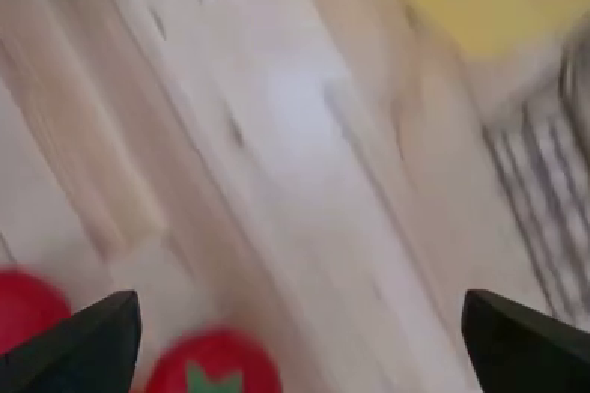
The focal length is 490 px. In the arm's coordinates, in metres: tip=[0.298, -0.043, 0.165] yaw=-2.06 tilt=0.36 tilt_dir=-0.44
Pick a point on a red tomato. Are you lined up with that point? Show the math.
Red tomato: pixel (212, 392)
Going straight down, the gripper lands at: (283, 265)
Offset right in the image ≈ -0.034 m
Offset up in the image ≈ -0.054 m
Image right, in the arm's axes = (cos(yaw), sin(yaw)) = (cos(-2.06), sin(-2.06)) = (-0.470, -0.883)
Image up, in the arm's axes = (-sin(yaw), cos(yaw)) = (0.883, -0.470)
Move = offset right × image right + offset up × image up = -0.034 × (-0.470, -0.883) + (-0.054) × (0.883, -0.470) = (-0.032, 0.055) m
Goal = tip + move = (0.298, -0.043) + (-0.032, 0.055) = (0.266, 0.012) m
Distance to move = √((-0.032)² + 0.055²) = 0.064 m
Lined up (within 0.02 m)? 0.064 ≥ 0.02, so no
